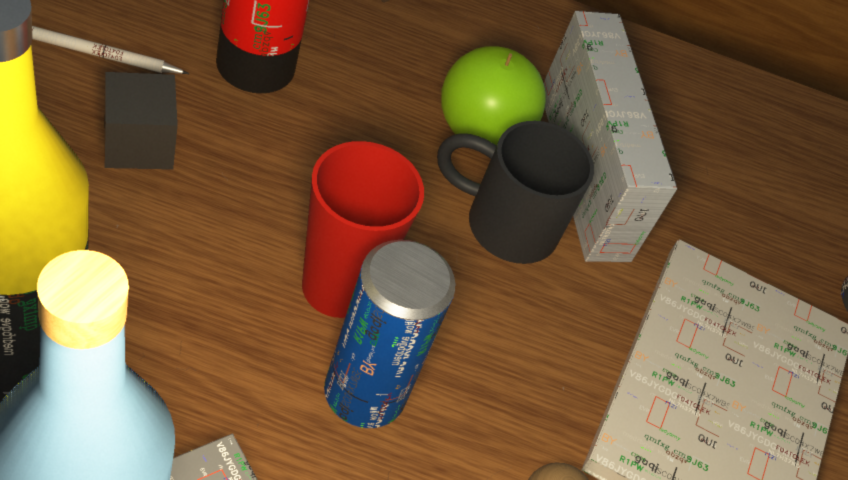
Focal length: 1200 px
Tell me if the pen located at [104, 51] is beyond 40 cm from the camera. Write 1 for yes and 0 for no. 1
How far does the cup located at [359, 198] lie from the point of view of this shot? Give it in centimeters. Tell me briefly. Around 76.7 cm.
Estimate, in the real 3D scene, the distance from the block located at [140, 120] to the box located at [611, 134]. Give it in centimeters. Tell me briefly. Roughly 31.8 cm.
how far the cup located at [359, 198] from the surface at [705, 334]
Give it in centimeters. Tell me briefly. I get 26.0 cm.
